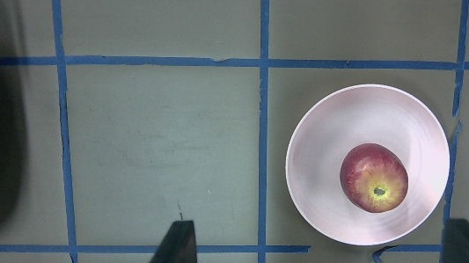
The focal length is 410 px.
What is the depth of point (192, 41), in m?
0.482
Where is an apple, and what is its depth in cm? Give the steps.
Position in the image: (374, 179)
Endpoints: (348, 153), (399, 204)
Apparent size = √((399 - 348)² + (204 - 153)²) = 72 px
True size ≈ 7.9 cm
Distance from the camera = focal length × true size / apparent size = 410 × 7.9 / 72 = 45.0 cm
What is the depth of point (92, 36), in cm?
47.6
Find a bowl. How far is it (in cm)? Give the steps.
Position in the image: (382, 114)
Endpoints: (286, 164), (449, 164)
Apparent size = 449 - 286 = 163 px
True size ≈ 19.5 cm
Distance from the camera = focal length × true size / apparent size = 410 × 19.5 / 163 = 49.0 cm
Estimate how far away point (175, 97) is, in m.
0.492
